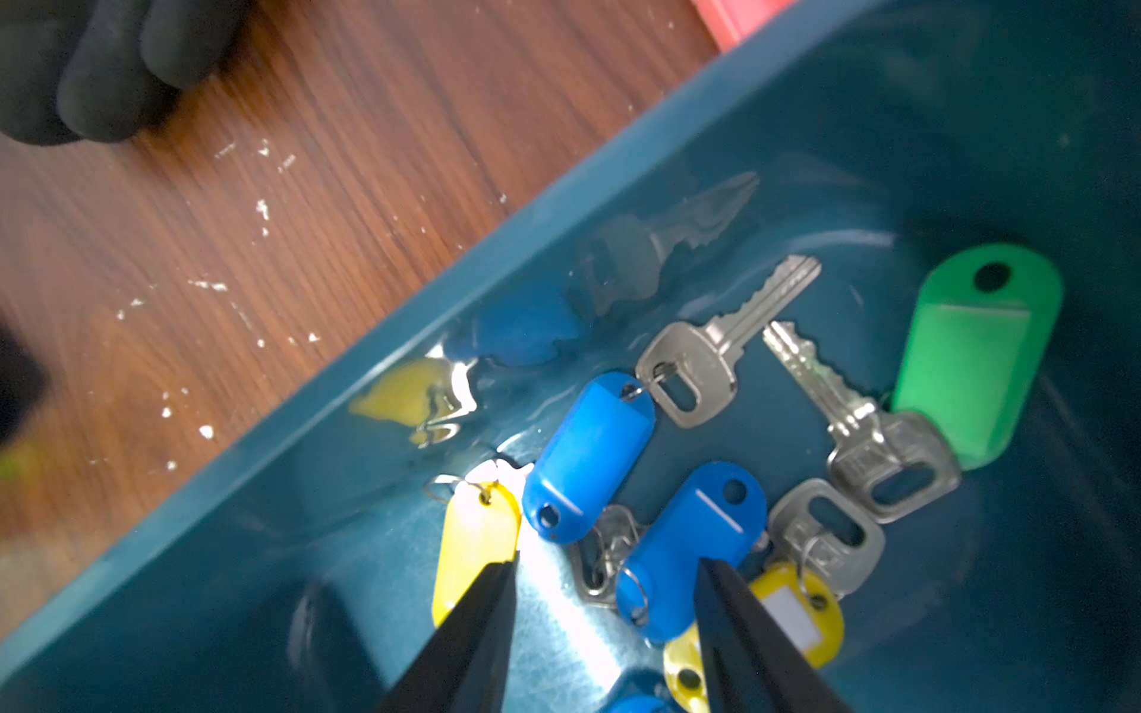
If a vertical line is drawn on the image halfway between the green tag seen at [988, 305] and the blue-tagged key seen at [599, 439], is the green tag seen at [988, 305] to its left or right? -> right
Imagine showing someone this image flipped left-to-right; which object would they see farther right, the blue-tagged key seen at [599, 439] or the green tag seen at [988, 305]? -> the blue-tagged key
Reading the image line by line, starting at the top like a page of text, which of the green tag seen at [988, 305] or the blue-tagged key seen at [599, 439] comes later? -> the blue-tagged key
In image coordinates where y increases downward, which object has the smaller y value: the blue-tagged key seen at [599, 439] or the green tag seen at [988, 305]? -> the green tag
